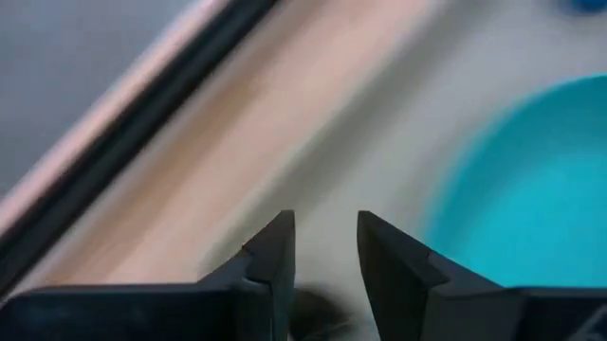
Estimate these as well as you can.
nearest pick (the surface at column 300, row 165, the surface at column 231, row 276):
the surface at column 231, row 276
the surface at column 255, row 245 distance to camera:
7.7cm
camera depth of the surface at column 442, row 172:
19.2cm
depth reading for the surface at column 577, row 165:
18.7cm
depth of the surface at column 349, row 259:
18.9cm
the surface at column 276, row 69 ↔ the surface at column 349, row 259 distance:
12.9cm
the surface at column 276, row 69 z distance from camera:
19.8cm
the surface at column 255, row 245–the surface at column 231, row 276 distance:
1.5cm
